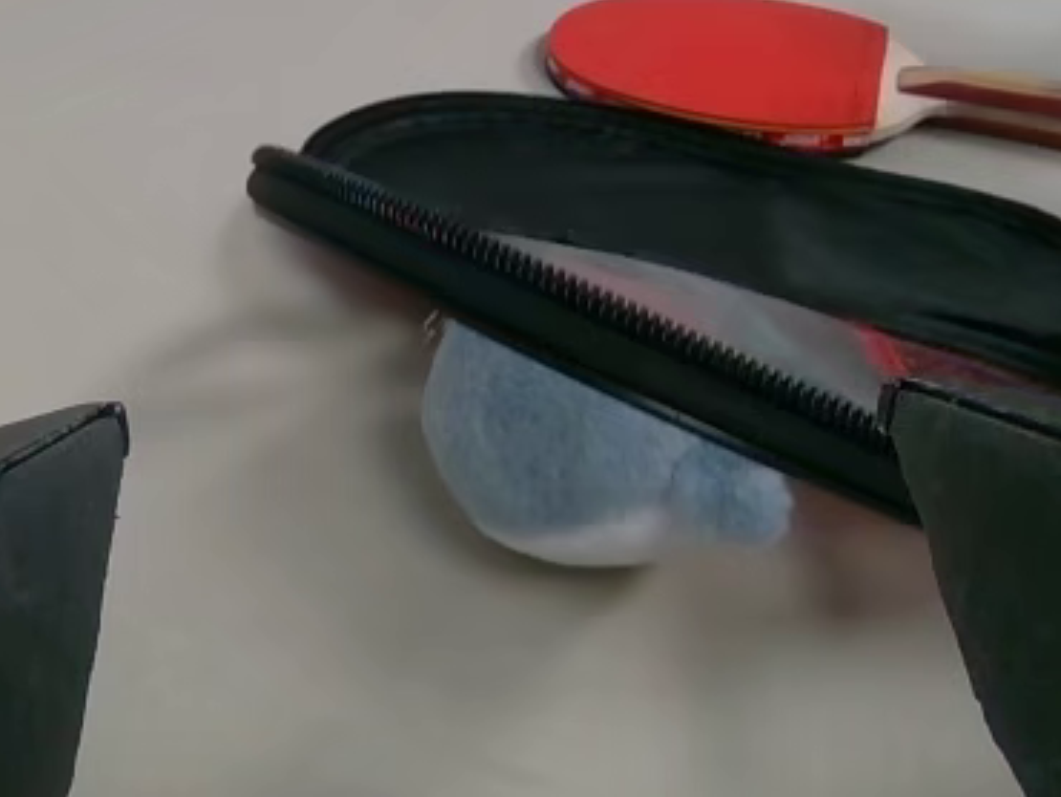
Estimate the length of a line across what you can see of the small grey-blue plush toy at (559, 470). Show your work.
True span: about 5.9 cm
Edge pixels: (422, 407), (710, 541)
Span in the image = sqrt((710 - 422)^2 + (541 - 407)^2) = 318 px
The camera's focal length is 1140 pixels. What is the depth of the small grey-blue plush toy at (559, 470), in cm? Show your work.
Distance = focal length * true span / span in the image = 1140 * 5.9 / 318 = 21.2 cm
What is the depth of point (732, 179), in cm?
39.0
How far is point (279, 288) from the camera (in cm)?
32.6
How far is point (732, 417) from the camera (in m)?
0.148
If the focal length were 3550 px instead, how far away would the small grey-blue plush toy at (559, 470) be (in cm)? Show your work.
Distance = focal length * true span / span in the image = 3550 * 5.9 / 318 = 65.9 cm
